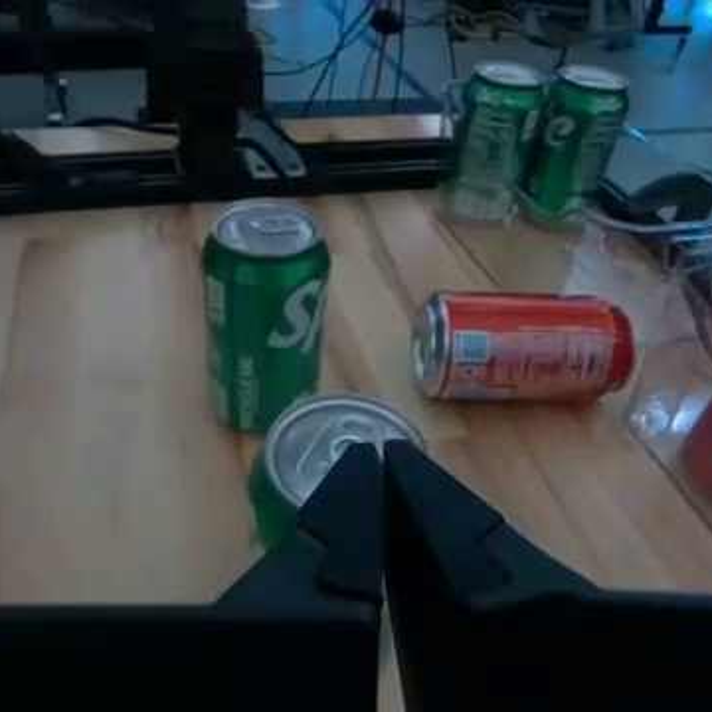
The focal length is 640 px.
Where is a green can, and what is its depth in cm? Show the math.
Location: (588, 99)
Edge pixels: (556, 219), (598, 69)
Span in pixels = sqrt((598 - 556)^2 + (219 - 69)^2) = 156 px
Actual span: about 12.2 cm
Distance = focal length * actual span / span in pixels = 640 * 12.2 / 156 = 50.1 cm
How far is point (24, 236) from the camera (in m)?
0.522
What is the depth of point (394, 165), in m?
0.623
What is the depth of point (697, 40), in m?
4.271
